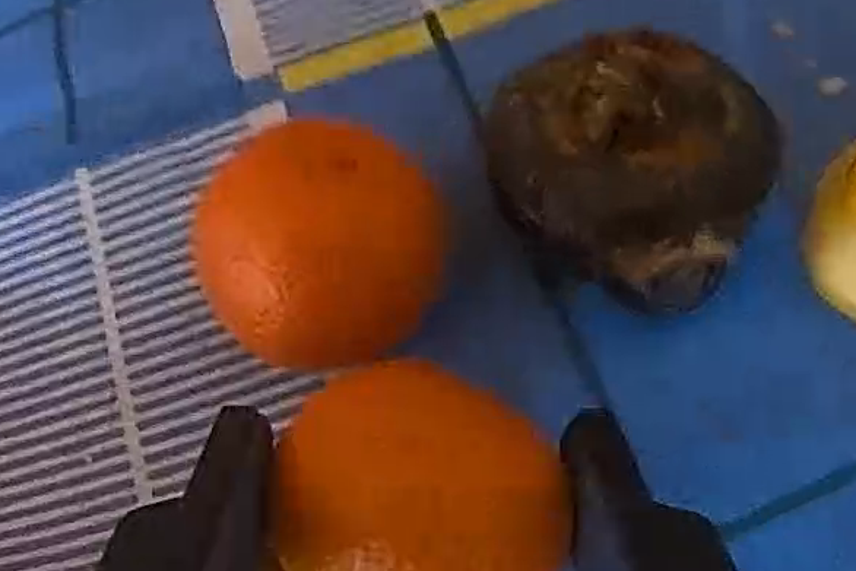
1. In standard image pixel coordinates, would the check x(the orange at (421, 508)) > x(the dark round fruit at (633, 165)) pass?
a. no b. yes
a
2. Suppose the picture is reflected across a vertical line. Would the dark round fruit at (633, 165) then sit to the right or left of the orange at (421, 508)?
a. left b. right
a
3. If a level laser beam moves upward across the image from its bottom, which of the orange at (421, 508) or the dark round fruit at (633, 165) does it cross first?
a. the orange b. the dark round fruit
a
